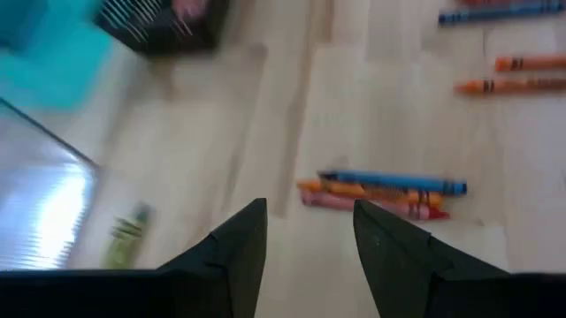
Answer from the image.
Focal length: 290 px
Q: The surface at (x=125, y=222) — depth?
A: roughly 21 cm
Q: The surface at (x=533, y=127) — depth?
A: roughly 19 cm
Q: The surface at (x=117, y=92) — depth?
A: roughly 28 cm
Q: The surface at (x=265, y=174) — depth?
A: roughly 21 cm
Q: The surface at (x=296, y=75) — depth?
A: roughly 24 cm
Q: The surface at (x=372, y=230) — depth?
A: roughly 9 cm
